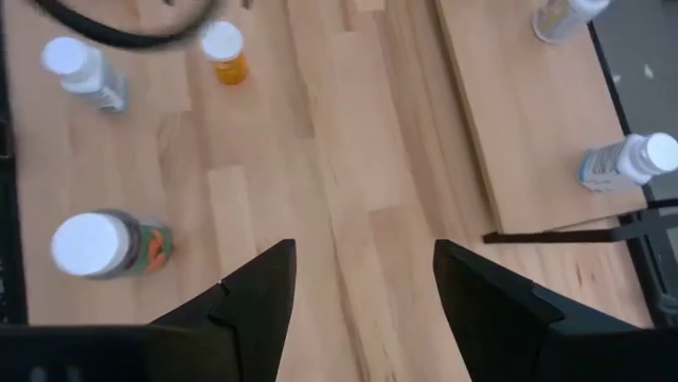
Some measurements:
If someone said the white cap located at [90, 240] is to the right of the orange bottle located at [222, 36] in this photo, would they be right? no
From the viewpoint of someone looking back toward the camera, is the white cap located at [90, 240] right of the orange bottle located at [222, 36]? yes
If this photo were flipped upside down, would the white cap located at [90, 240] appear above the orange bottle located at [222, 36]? yes
